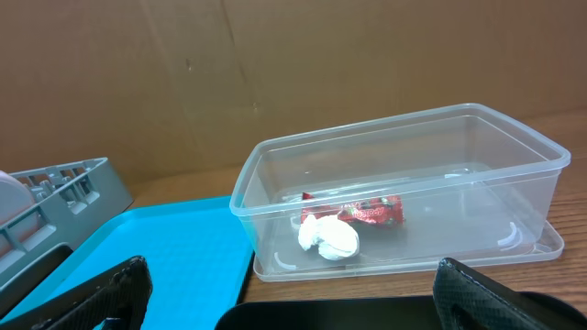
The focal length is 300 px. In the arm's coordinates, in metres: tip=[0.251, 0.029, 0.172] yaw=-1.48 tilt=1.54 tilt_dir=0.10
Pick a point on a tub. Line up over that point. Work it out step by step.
Tub: at (514, 157)
Going straight down, the gripper lands: below the picture
Offset right in the picture ~ 0.226 m
Offset up in the picture ~ 0.229 m
Picture right, in the arm's axes = (cos(yaw), sin(yaw)) = (cos(-1.48), sin(-1.48)) = (0.091, -0.996)
Picture up, in the arm's axes = (-sin(yaw), cos(yaw)) = (0.996, 0.091)
Move = offset right * picture right + offset up * picture up = 0.226 * (0.091, -0.996) + 0.229 * (0.996, 0.091) = (0.249, -0.204) m
Goal = tip + move = (0.251, 0.029) + (0.249, -0.204) = (0.500, -0.175) m
Distance to move = sqrt(0.249**2 + (-0.204)**2) = 0.322 m
Lined up already (within 0.02 m)? 0.322 >= 0.02, so no
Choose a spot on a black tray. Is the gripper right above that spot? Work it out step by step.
Black tray: at (348, 315)
Going straight down, the gripper lands: below the picture
Offset right in the picture ~ 0.014 m
Offset up in the picture ~ 0.097 m
Picture right, in the arm's axes = (cos(yaw), sin(yaw)) = (cos(-1.48), sin(-1.48)) = (0.091, -0.996)
Picture up, in the arm's axes = (-sin(yaw), cos(yaw)) = (0.996, 0.091)
Move = offset right * picture right + offset up * picture up = 0.014 * (0.091, -0.996) + 0.097 * (0.996, 0.091) = (0.098, -0.005) m
Goal = tip + move = (0.251, 0.029) + (0.098, -0.005) = (0.349, 0.024) m
Distance to move = sqrt(0.098**2 + (-0.005)**2) = 0.098 m
Lined up (within 0.02 m)? 0.098 >= 0.02, so no
